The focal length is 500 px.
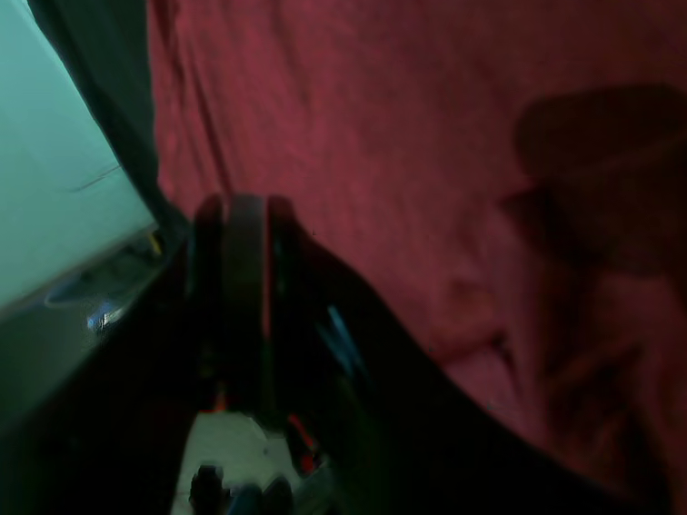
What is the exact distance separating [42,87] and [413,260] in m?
0.70

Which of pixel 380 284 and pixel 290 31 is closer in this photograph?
pixel 290 31

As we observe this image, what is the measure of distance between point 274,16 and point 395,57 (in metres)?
0.06

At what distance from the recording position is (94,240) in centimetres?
66.3

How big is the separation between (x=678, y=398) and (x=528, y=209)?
0.201 feet

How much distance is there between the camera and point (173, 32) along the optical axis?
268 millimetres

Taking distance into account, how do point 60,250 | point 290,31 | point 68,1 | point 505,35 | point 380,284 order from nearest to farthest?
point 505,35
point 290,31
point 380,284
point 68,1
point 60,250

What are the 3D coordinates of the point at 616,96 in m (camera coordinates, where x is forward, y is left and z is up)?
(0.114, -0.055, 0.033)

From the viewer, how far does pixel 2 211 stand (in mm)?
629

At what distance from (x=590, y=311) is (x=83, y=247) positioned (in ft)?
2.19

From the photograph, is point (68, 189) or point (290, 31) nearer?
point (290, 31)

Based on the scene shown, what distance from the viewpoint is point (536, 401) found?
0.18 metres

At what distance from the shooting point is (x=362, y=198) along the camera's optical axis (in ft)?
0.73

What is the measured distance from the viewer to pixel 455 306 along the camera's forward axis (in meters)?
0.21

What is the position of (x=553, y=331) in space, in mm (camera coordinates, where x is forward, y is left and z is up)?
(162, -61, -23)

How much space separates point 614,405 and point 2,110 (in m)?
0.79

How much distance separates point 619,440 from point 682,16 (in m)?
0.12

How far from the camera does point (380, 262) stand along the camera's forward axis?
245mm

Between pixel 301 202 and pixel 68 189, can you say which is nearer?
pixel 301 202

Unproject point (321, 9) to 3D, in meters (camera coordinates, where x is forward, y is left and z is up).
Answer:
(0.168, 0.008, 0.082)

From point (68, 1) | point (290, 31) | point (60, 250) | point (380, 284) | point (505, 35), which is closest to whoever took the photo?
point (505, 35)

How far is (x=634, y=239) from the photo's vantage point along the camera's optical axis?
12.9 centimetres

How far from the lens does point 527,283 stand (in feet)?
0.52
